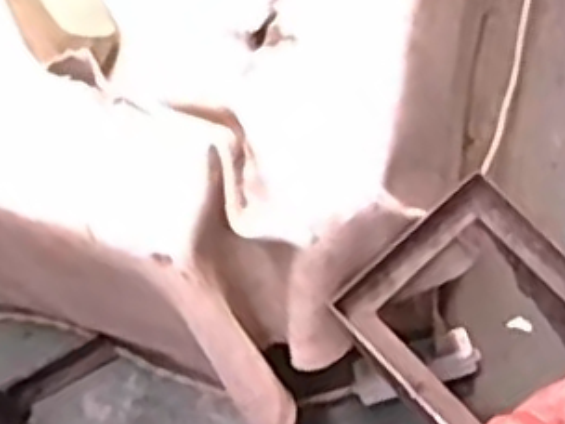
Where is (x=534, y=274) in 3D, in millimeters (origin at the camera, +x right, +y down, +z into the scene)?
(231, 56, 1002)

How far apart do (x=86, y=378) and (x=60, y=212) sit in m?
0.36

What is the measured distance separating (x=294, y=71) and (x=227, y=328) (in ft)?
0.77

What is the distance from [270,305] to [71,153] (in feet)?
0.75

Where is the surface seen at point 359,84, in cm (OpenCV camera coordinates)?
(6.9, -11.2, 99.6)

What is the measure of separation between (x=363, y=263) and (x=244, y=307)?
0.441 ft

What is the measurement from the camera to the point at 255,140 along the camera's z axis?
97.8 centimetres

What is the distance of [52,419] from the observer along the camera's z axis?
1.27m

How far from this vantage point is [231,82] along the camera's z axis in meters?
1.00

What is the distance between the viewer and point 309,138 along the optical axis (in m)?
0.98

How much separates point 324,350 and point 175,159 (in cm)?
21.3

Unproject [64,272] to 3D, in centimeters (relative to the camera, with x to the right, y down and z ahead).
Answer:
(-19.4, 5.7, 105.9)

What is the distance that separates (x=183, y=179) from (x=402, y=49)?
22.6 cm

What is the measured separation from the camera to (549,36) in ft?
4.41

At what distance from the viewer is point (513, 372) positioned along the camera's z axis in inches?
48.62

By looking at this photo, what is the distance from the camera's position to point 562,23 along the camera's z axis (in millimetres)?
1349

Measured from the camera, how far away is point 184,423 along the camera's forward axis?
125.9cm

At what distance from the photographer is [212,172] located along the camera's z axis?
0.98 meters
